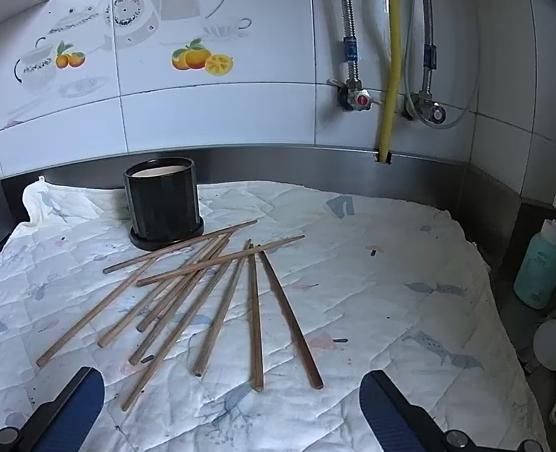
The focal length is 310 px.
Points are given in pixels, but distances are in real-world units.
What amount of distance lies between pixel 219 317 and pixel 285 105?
14.46 inches

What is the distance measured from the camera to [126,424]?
182mm

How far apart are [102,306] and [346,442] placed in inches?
11.32

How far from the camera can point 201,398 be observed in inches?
8.49

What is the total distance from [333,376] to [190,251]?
0.876 ft

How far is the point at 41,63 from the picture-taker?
410 mm

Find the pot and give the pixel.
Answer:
[162, 202]

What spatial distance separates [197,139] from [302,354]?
0.403 meters

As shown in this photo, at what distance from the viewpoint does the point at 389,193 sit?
0.547m

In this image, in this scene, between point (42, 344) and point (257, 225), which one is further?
point (257, 225)

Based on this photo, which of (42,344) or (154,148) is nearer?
(42,344)

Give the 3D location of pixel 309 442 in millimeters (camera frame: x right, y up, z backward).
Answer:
(29, -152, -185)

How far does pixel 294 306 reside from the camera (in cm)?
32.5

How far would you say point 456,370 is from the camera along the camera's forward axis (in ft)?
0.802

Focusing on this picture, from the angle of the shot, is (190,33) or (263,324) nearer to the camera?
(263,324)

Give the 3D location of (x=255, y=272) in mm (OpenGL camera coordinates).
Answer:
(-27, -56, -376)

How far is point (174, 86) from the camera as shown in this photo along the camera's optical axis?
1.557 feet

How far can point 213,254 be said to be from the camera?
40.6cm

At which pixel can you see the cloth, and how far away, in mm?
(355,314), 317 mm
